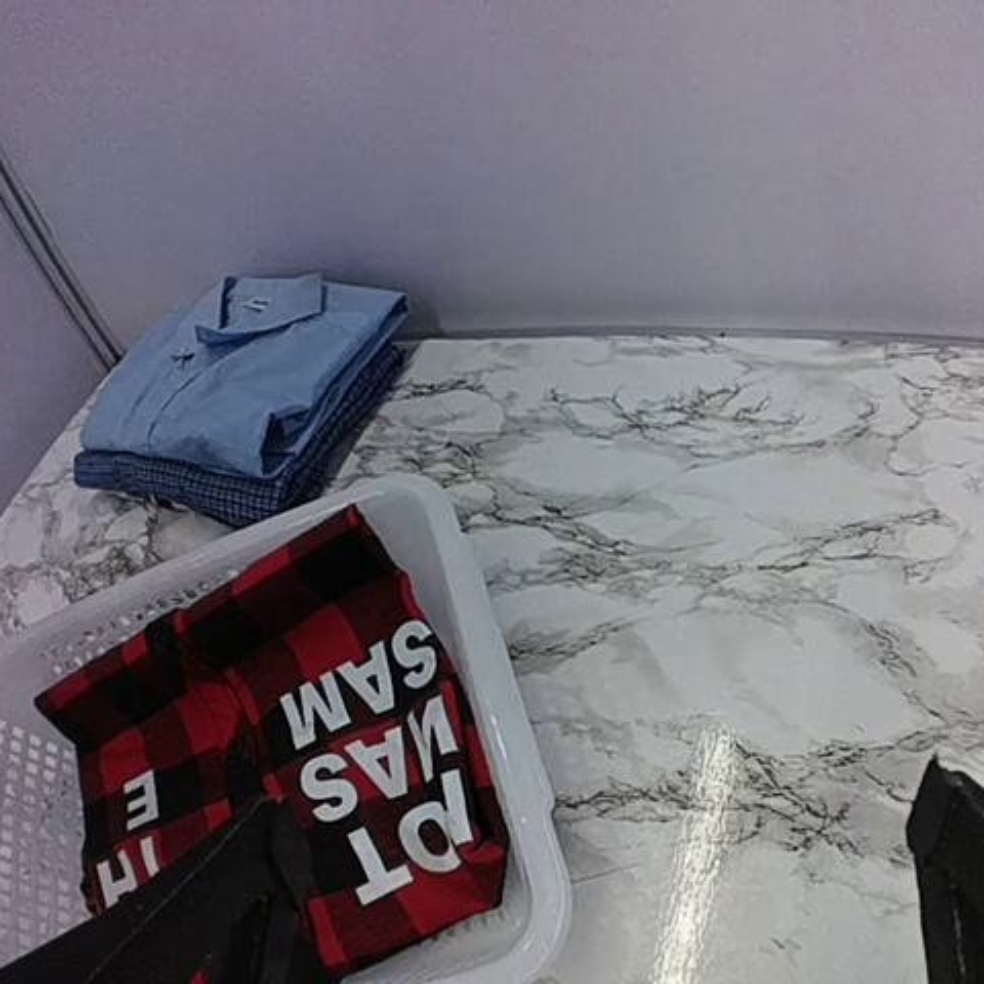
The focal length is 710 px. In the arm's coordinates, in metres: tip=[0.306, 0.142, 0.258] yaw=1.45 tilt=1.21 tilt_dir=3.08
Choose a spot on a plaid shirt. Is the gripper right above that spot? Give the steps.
Plaid shirt: pixel (347, 708)
Spot straight below the gripper: (686, 961)
Error right in the picture ≈ -0.169 m
Error up in the picture ≈ 0.129 m
Picture right, in the arm's axes = (cos(yaw), sin(yaw)) = (cos(1.45), sin(1.45)) = (0.121, 0.993)
Picture up, in the arm's axes = (-sin(yaw), cos(yaw)) = (-0.993, 0.121)
Move = error right × picture right + error up × picture up = -0.169 × (0.121, 0.993) + 0.129 × (-0.993, 0.121) = (-0.149, -0.152) m
Target = tip + move = (0.306, 0.142) + (-0.149, -0.152) = (0.157, -0.010) m
Distance to move = √((-0.149)² + (-0.152)²) = 0.213 m
Lined up (within 0.02 m)? 0.213 ≥ 0.02, so no
